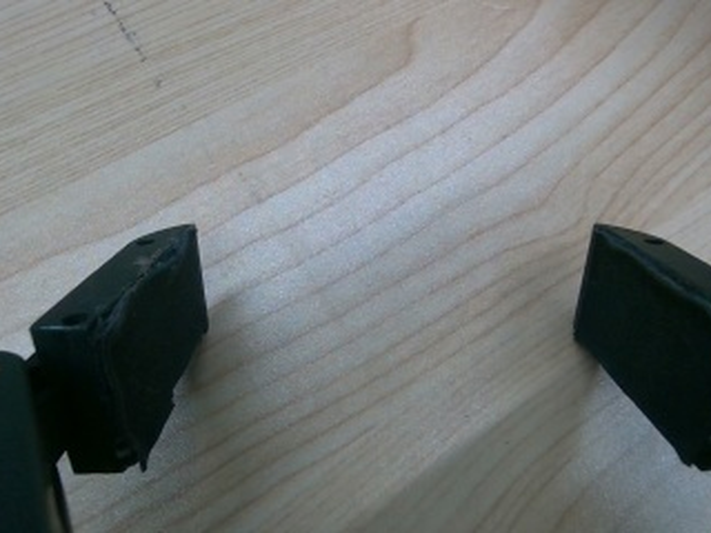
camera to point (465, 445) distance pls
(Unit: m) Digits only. 0.092
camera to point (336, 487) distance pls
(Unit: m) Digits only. 0.089
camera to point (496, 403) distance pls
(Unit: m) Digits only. 0.095
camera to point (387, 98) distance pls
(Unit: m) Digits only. 0.127
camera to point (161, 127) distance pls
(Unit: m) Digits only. 0.122
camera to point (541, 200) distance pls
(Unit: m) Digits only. 0.114
